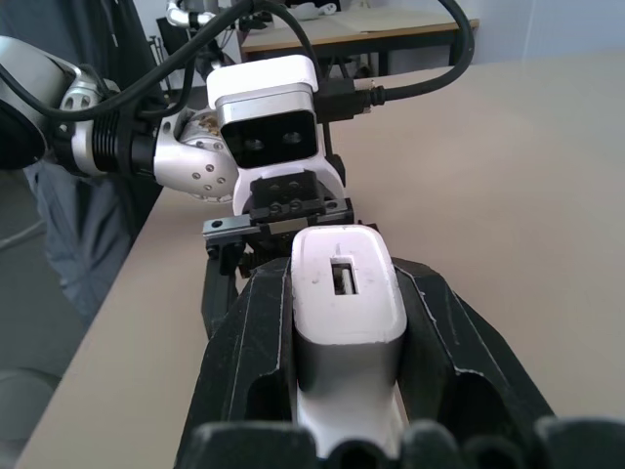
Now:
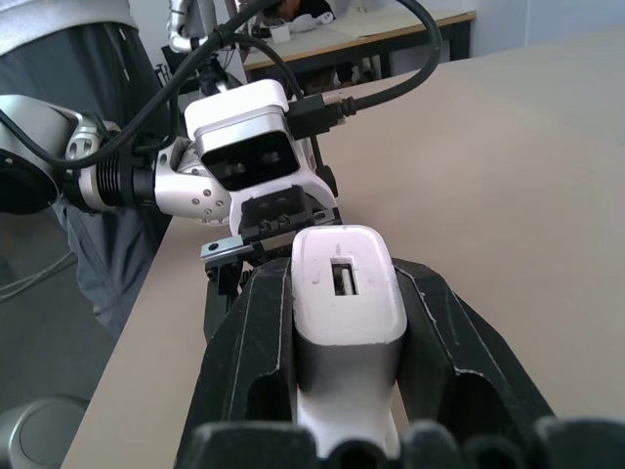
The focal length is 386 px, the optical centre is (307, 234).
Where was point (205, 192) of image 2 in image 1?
[208, 168]
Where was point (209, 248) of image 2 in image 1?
[212, 225]
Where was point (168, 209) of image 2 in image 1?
[165, 181]
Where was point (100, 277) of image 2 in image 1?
[69, 250]
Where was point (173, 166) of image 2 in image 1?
[176, 136]
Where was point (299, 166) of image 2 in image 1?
[317, 151]
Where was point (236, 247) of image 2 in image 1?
[242, 227]
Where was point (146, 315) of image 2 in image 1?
[129, 293]
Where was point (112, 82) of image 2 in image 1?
[103, 46]
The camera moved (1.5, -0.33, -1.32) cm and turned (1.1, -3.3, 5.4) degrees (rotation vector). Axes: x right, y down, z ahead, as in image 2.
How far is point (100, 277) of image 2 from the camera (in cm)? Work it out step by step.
Same point in image 1: (69, 250)
Lens distortion: small
Without the rotation = (69, 250) rotated by (-1.1, 3.3, -5.4) degrees = (101, 277)
Parallax in x = 101 - 100 = 1 px, too small to triangulate
Depth by eye: about 85.2 cm
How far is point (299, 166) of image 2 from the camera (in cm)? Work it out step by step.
Same point in image 1: (317, 151)
Lens distortion: small
Without the rotation = (317, 151) rotated by (-1.1, 3.3, -5.4) degrees = (332, 157)
Parallax in x = 332 - 299 = 33 px
Pixels from centre = 332 - 307 = 25 px
Depth = (focal length * move right - pixels from centre * move ahead) / parallax = (386 * 1.5 - 25 * (-1.32)) / 33 = (579 - (-33)) / 33 = 612 / 33 = 18.5 cm
